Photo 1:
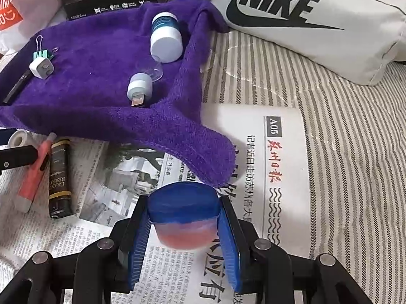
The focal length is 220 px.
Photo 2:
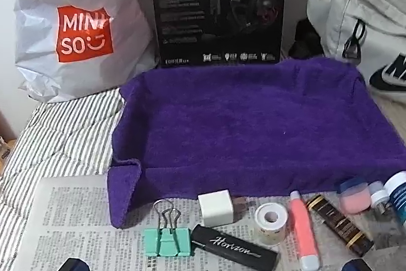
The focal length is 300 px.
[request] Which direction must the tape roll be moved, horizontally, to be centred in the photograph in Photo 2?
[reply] left
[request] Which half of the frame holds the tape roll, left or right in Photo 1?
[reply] left
